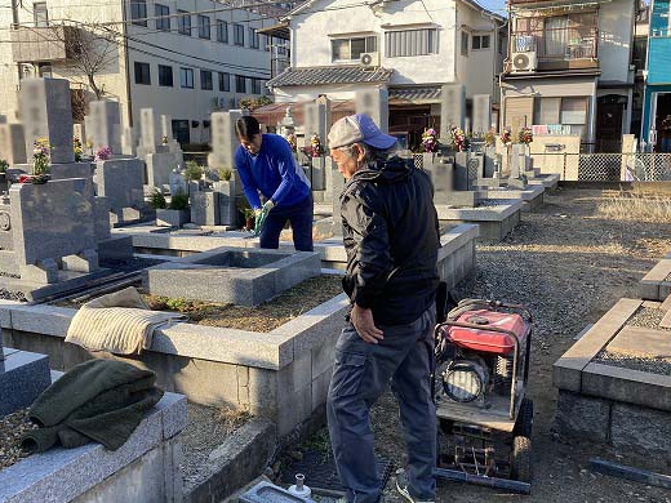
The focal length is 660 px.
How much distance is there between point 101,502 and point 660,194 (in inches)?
757

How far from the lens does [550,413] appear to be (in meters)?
5.10

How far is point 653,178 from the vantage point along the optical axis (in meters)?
20.2

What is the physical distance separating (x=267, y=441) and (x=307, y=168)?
1119 centimetres

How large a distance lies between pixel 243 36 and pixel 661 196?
2797 cm

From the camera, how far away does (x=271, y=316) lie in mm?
5168

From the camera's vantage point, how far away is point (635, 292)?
8.38m

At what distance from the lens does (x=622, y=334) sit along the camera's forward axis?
545 cm

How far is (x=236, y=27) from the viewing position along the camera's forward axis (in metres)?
38.6

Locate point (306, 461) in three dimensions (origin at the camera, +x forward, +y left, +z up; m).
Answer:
(4.30, 0.19, -1.38)

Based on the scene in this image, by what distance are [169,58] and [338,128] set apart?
32.8m

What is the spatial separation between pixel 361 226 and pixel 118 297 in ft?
9.24

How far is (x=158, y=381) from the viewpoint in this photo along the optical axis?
15.3 feet

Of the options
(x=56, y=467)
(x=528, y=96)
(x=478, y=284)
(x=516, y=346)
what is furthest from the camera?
(x=528, y=96)

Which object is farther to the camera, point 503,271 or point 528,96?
point 528,96

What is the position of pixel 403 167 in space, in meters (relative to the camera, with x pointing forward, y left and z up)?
(3.29, -0.34, 0.42)

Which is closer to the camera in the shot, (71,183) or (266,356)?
(266,356)

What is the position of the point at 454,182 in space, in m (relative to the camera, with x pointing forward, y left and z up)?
(12.92, -2.32, 1.35)

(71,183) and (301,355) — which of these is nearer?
(301,355)

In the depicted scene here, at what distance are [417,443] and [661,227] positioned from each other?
11214 millimetres

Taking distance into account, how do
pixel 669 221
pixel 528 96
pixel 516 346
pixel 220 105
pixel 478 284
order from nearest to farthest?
pixel 516 346
pixel 478 284
pixel 669 221
pixel 528 96
pixel 220 105

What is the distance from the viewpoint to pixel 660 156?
19757 millimetres

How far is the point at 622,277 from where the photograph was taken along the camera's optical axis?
9182 mm
